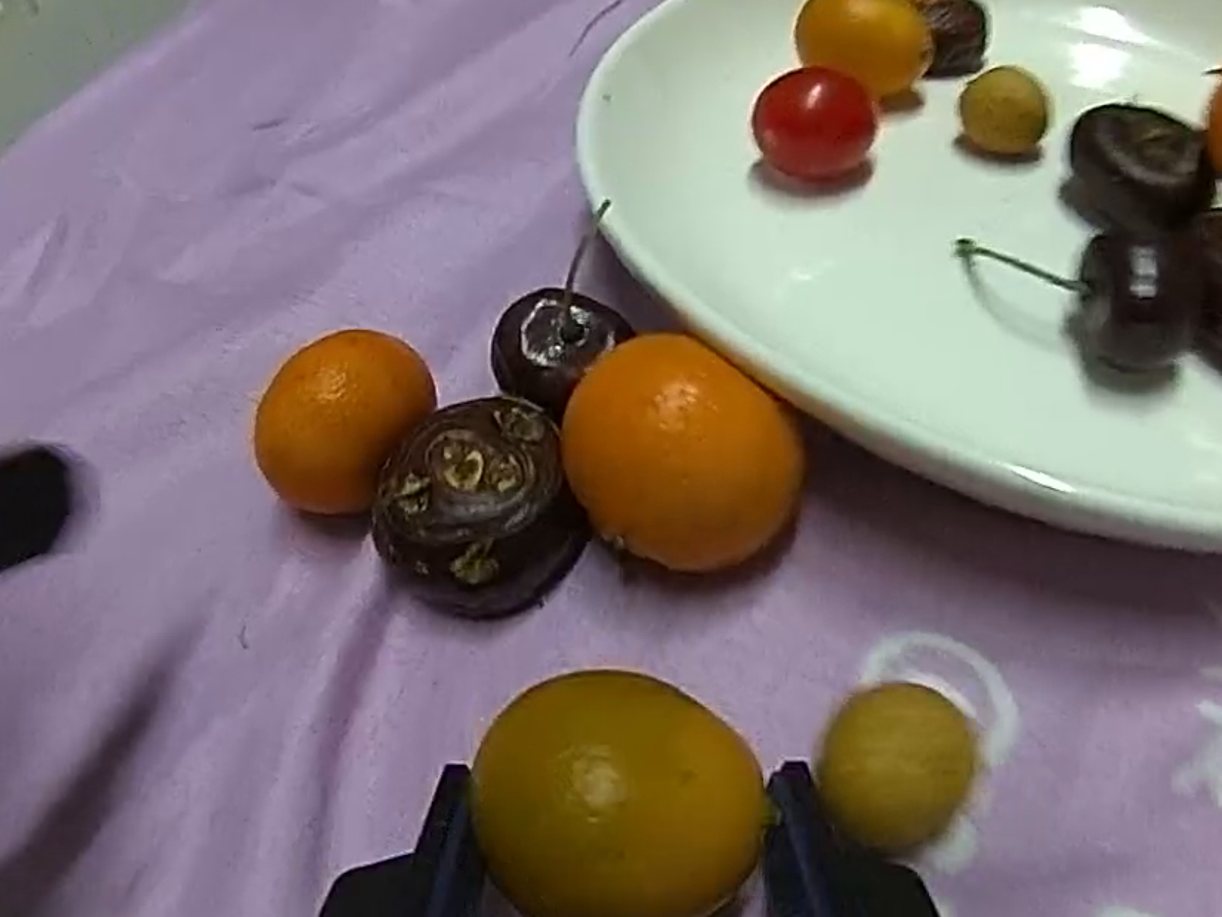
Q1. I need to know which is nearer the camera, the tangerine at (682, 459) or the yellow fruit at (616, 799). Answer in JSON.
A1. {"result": "yellow fruit"}

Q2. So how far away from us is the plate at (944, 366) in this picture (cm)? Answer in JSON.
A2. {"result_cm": 17.1}

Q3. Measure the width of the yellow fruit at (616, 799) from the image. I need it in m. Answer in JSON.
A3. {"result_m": 0.037}

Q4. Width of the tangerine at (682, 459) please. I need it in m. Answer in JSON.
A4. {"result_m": 0.040}

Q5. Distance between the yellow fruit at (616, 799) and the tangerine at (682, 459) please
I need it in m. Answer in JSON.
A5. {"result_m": 0.054}

